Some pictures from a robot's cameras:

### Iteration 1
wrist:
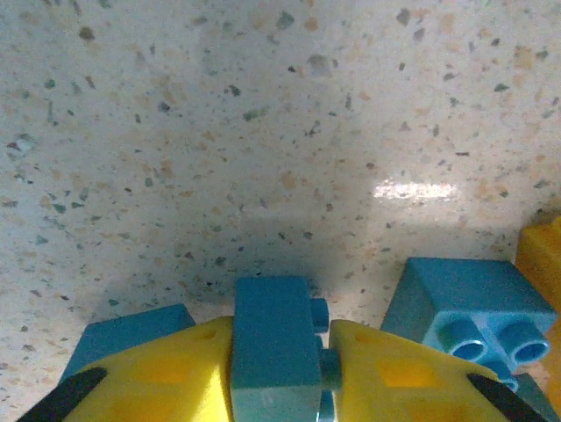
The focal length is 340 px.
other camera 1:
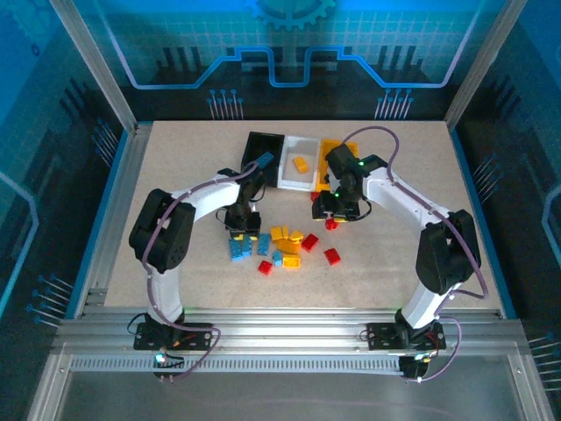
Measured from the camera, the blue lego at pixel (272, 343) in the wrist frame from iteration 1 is 8 cm away.

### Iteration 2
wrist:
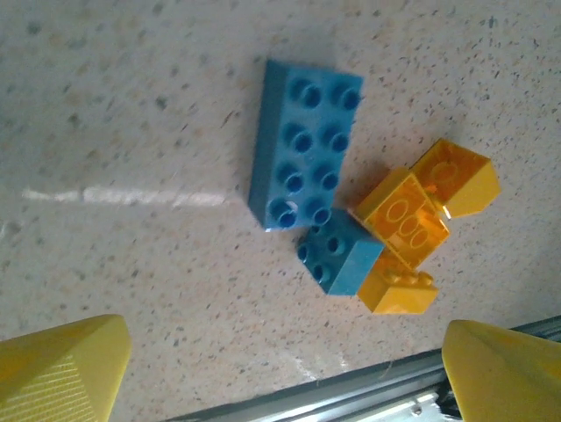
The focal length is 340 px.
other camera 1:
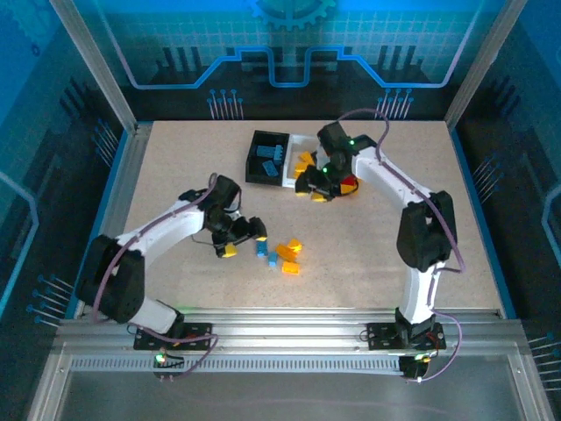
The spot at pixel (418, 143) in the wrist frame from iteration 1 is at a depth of 8 cm.

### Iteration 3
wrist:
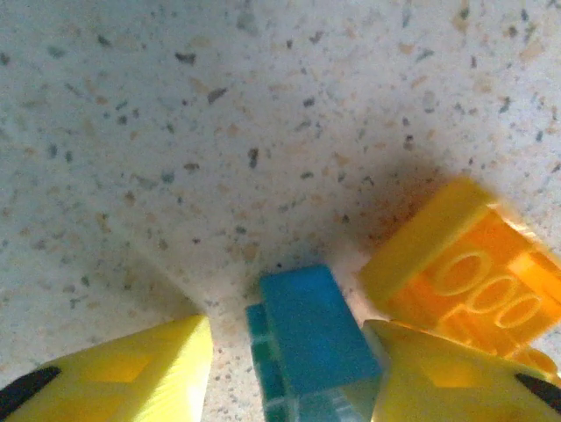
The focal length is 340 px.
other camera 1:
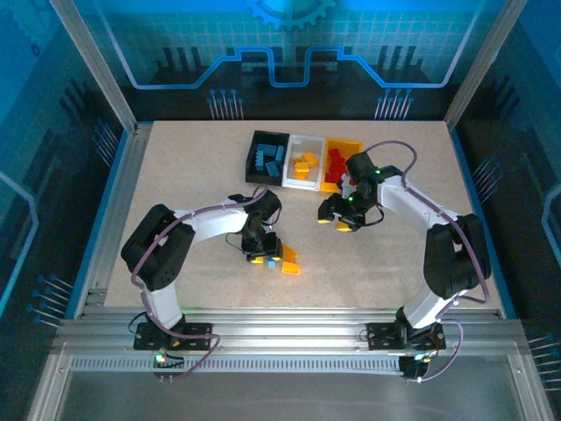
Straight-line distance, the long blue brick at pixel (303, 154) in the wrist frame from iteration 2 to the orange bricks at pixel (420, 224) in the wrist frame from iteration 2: 9 cm.
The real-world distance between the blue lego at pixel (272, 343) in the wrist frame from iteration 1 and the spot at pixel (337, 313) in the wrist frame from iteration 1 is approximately 3 cm.
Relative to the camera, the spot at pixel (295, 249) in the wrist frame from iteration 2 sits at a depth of 18 cm.
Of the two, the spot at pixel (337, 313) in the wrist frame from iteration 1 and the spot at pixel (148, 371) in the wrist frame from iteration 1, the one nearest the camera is the spot at pixel (148, 371) in the wrist frame from iteration 1.
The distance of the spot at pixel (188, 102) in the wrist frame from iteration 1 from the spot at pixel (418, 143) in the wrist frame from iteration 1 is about 5 cm.
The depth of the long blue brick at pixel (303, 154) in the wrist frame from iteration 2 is 13 cm.
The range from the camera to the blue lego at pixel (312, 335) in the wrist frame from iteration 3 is 8 cm.
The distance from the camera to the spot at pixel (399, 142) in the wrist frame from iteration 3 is 8 cm.
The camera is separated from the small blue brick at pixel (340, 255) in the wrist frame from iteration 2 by 16 cm.
